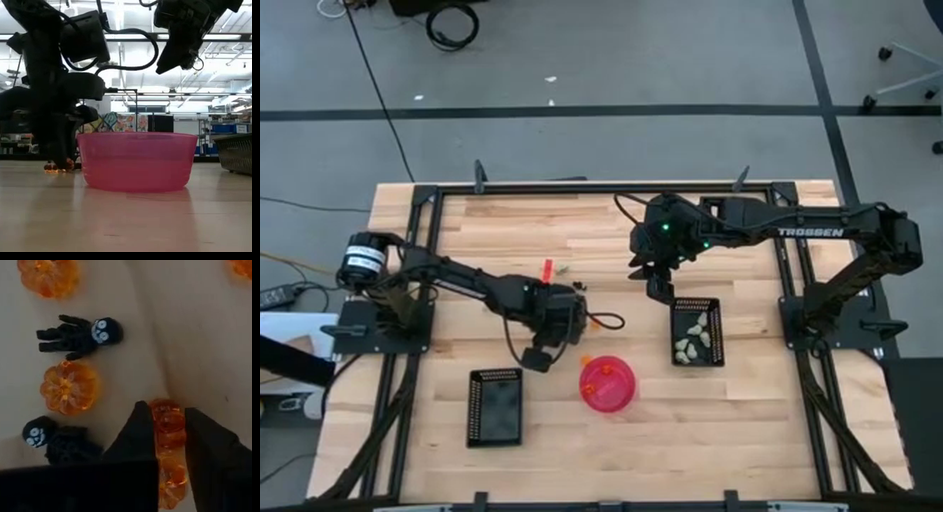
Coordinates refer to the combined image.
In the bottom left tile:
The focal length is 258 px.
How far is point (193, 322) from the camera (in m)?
0.11
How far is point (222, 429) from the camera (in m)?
0.08
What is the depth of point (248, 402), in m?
0.11
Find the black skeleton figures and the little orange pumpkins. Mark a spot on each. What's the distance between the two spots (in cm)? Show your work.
Black skeleton figures: pixel (79, 336), depth ≈ 10.6 cm
Little orange pumpkins: pixel (69, 387), depth ≈ 11.0 cm
Gap in the image plane ≈ 2.2 cm
Depth gap = 11.0 - 10.6 = 0.4 cm
Total distance = √(gap in the image plane² + depth gap²) = √(2.2² + 0.4²) = 2.2 cm
